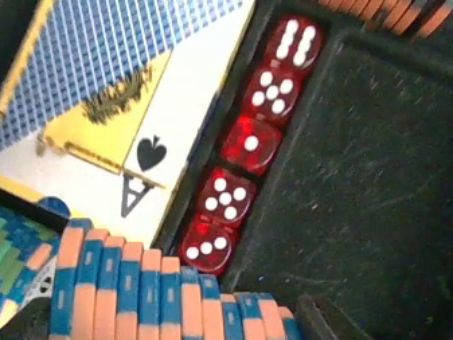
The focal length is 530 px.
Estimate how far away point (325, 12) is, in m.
0.168
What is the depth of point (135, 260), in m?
0.092
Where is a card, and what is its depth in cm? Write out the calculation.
Position in the image: (131, 42)
Opposite edges: (23, 43), (203, 121)
Size in the image = sqrt((203 - 23)^2 + (121 - 43)^2) = 196 px
Actual size: about 6.5 cm
Distance from the camera = focal length * actual size / size in the image = 530 * 6.5 / 196 = 17.6 cm
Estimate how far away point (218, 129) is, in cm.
17.6
